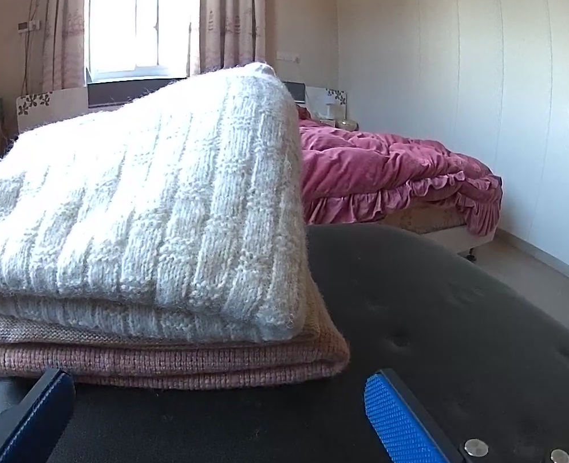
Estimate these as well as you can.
What's the length of the vector from the point at column 368, row 286 to the point at column 182, row 400, in centimetres? 23.9 cm
Tell me how far into the scene the black padded table at column 424, row 347 sits, measured from the camera. Answer in centimetres. 28.5 cm
Find the real distance, not the image one, between the pink sweater at column 155, row 367 and the black padded table at column 424, row 347. Answer in centimetres. 22.5 cm
From the camera, how far is the pink sweater at column 155, row 367, in centimetres? 19.8 cm
What's the camera's distance to the point at column 255, row 446, in centimetres? 18.6 cm
I want the one farther from the camera, the point at column 185, row 405 or the point at column 368, row 286. The point at column 368, row 286
